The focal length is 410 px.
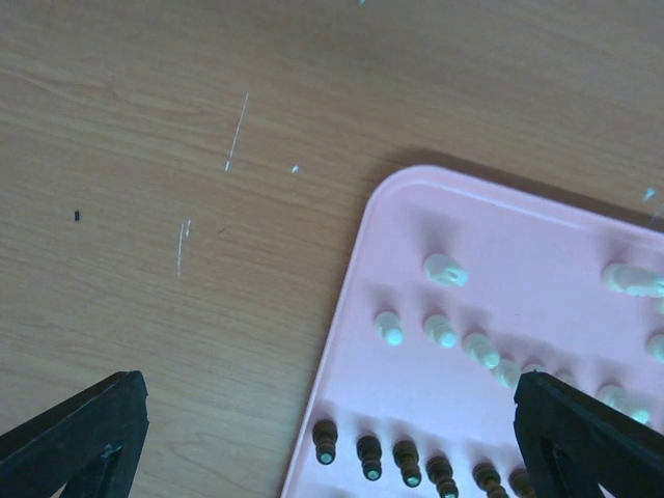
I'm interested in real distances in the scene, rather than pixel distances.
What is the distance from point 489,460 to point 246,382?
15.9 cm

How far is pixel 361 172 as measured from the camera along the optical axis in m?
0.241

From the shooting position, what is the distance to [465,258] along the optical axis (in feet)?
0.794

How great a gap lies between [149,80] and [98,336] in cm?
15.8

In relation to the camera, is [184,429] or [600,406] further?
[184,429]

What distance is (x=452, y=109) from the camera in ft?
0.782

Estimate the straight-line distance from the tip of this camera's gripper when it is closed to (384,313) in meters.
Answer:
0.151

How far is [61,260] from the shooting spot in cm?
24.5

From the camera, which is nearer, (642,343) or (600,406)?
(600,406)

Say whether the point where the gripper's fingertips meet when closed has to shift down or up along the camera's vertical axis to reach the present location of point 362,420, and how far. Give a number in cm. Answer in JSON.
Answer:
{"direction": "down", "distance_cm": 7.0}

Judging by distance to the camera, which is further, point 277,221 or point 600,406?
point 277,221

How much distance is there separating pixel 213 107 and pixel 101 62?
71 mm

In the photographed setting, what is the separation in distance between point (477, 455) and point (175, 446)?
0.620 feet

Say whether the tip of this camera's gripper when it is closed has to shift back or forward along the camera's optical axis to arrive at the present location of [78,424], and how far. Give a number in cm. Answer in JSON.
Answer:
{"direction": "back", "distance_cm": 2.5}

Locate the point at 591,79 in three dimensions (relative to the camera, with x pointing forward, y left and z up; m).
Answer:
(0.236, -0.155, 0.101)

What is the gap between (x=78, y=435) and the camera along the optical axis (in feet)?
0.232

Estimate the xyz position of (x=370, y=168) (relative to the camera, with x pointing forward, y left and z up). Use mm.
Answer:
(241, -25, 49)

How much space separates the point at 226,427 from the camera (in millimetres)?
252

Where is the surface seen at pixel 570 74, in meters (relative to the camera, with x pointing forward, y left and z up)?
(0.236, -0.142, 0.104)

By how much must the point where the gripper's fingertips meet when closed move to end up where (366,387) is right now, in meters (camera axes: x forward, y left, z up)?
(0.152, -0.023, -0.049)

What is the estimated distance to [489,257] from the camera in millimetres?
242

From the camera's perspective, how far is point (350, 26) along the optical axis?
0.235m

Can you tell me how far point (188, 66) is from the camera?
0.776ft

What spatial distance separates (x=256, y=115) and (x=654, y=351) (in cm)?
27.8

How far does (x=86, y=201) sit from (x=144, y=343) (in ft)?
0.305
